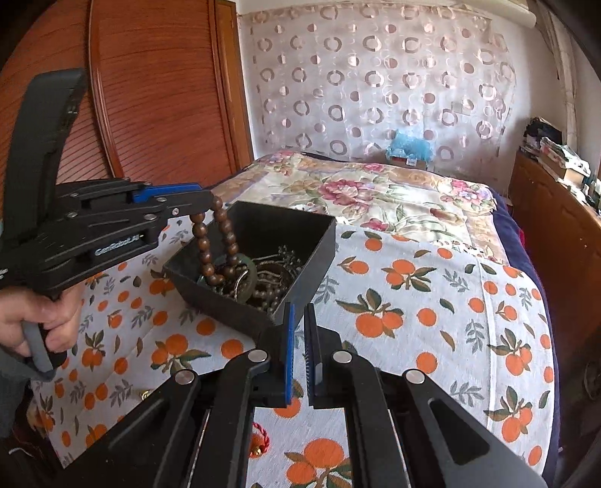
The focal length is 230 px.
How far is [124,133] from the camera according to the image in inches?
25.11

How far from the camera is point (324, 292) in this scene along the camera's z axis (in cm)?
23.0

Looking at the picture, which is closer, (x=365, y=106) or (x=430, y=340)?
(x=430, y=340)

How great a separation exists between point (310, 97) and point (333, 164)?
91.8 cm

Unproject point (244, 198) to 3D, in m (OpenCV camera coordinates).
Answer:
(-0.242, -0.195, 0.974)

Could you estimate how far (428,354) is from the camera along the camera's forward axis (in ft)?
0.532

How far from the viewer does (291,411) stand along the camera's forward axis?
14.0cm

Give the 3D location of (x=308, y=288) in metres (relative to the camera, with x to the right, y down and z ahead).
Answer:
(0.007, 0.039, 0.202)

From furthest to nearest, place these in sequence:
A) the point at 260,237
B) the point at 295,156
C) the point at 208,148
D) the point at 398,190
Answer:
the point at 295,156, the point at 208,148, the point at 398,190, the point at 260,237

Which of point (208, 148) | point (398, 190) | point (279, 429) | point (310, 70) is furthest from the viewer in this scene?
point (310, 70)

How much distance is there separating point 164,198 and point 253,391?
12.9 centimetres

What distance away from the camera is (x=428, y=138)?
61.41 inches

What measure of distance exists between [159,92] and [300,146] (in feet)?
4.950

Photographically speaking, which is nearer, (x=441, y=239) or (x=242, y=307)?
(x=242, y=307)

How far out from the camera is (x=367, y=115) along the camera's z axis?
166.6cm

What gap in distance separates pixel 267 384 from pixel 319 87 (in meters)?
2.104

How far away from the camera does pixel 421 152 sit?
157.6cm

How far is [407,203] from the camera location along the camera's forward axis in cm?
92.6

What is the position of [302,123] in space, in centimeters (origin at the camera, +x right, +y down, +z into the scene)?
(1.9, -109.6, 192.4)

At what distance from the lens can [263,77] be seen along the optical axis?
68.68 inches

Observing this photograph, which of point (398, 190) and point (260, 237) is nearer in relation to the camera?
point (260, 237)

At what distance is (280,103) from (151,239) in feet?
7.155

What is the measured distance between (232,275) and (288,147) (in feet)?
6.971
